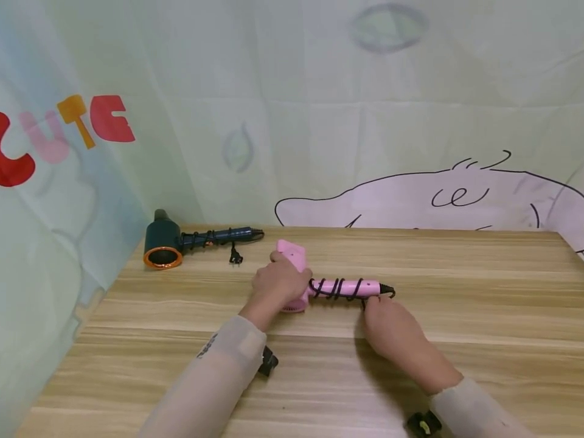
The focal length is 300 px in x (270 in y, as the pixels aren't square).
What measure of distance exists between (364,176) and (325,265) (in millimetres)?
222

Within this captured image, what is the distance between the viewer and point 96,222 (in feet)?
1.837

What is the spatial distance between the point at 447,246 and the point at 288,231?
366 millimetres

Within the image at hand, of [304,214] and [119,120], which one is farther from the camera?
[304,214]

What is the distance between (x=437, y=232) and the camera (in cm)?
72.0

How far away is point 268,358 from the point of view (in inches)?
16.60

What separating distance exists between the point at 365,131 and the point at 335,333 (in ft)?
1.352

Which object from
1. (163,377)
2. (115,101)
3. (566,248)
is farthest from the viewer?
(566,248)

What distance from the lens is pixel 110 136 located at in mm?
570

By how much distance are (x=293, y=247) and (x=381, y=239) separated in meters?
0.221

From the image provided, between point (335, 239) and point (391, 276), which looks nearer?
point (391, 276)

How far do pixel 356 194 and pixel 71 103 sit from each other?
0.556 metres

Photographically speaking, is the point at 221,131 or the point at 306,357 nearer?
the point at 306,357

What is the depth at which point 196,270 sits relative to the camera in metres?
0.637

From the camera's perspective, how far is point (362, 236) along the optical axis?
2.300ft

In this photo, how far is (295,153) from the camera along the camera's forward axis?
1.952 feet

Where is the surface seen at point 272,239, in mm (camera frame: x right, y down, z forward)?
(-45, 53, 704)

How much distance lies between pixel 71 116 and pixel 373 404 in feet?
2.285

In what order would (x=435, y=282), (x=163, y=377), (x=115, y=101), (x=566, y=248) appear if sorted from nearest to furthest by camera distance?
(x=163, y=377) < (x=115, y=101) < (x=435, y=282) < (x=566, y=248)

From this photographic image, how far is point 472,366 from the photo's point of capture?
0.481 m

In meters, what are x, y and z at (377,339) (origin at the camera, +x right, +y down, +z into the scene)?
(0.127, 0.200, 0.444)

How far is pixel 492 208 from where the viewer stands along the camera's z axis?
679mm

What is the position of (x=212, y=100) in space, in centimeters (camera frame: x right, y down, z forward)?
(-14.4, -23.6, 53.3)
